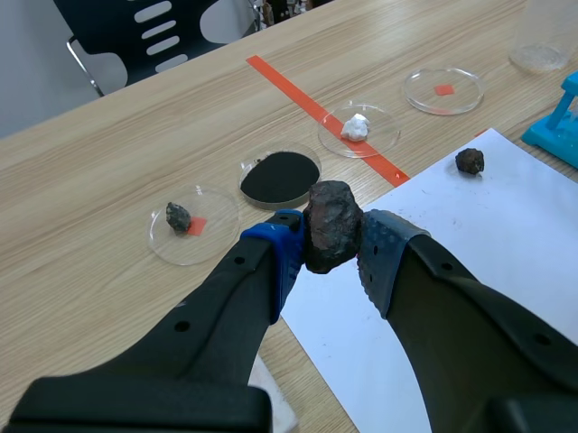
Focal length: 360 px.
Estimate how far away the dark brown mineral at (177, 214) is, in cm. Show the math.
Actual size ≈ 2.5 cm
Edges: (177, 205), (177, 232)
Size in pixels = 232 - 205 = 27 px
Distance = focal length * actual size / size in pixels = 360 * 2.5 / 27 = 33.3 cm
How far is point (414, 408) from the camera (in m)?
0.233
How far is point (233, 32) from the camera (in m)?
1.181
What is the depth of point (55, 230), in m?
0.359
